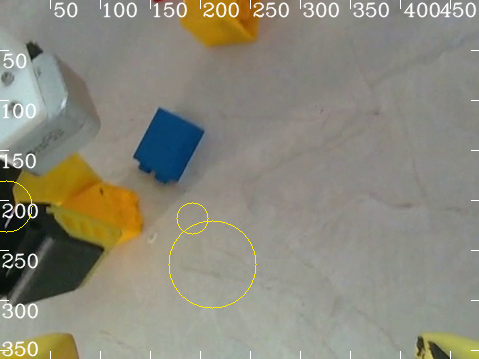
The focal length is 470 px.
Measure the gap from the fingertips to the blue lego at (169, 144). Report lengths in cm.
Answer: 21.7
